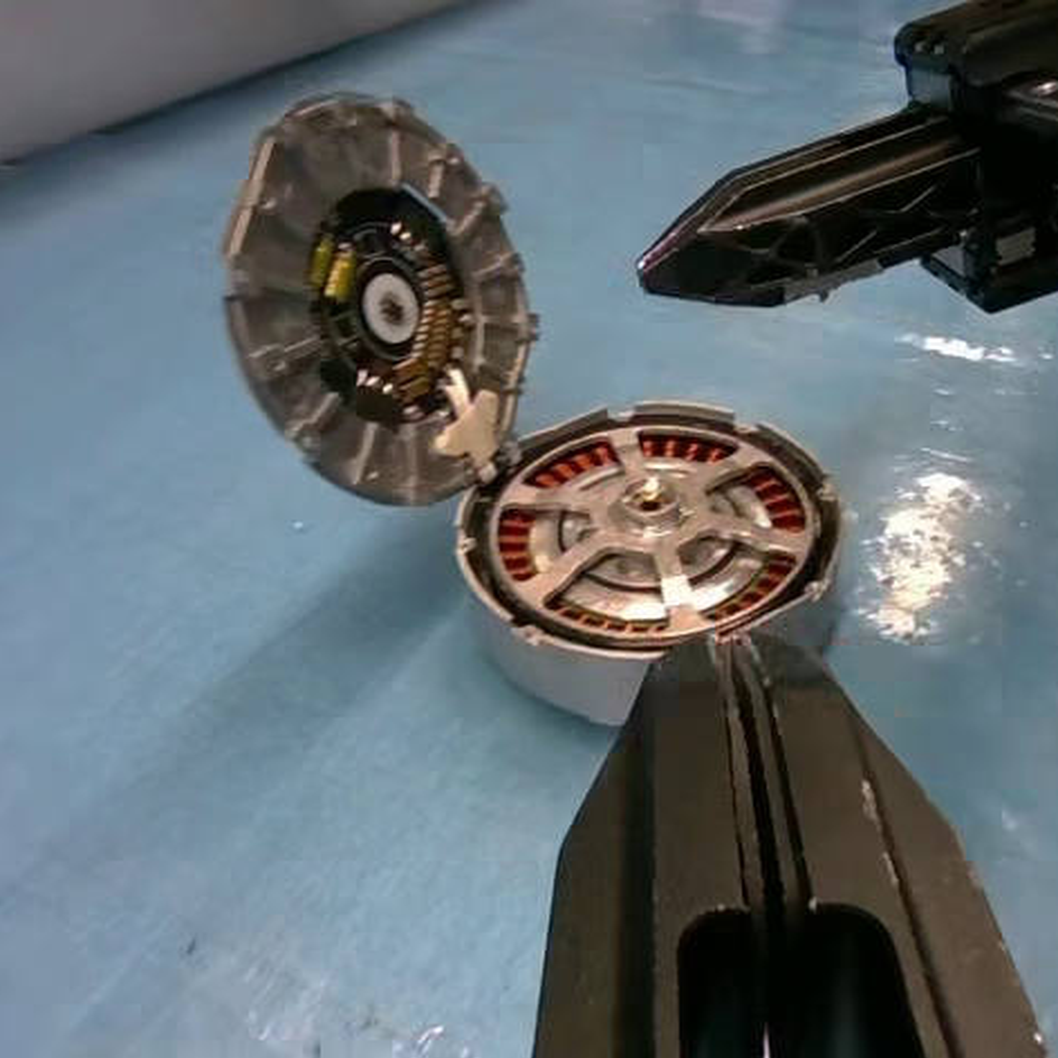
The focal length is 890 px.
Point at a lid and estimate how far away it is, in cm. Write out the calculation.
Position in the image: (377, 303)
Edges: (321, 99), (430, 504)
Apparent size = √((430 − 321)² + (504 − 99)²) = 419 px
True size ≈ 9.0 cm
Depth = focal length × true size / apparent size = 890 × 9.0 / 419 = 19.1 cm
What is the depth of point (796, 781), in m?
0.073
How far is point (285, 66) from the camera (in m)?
0.570
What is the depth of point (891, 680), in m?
0.217
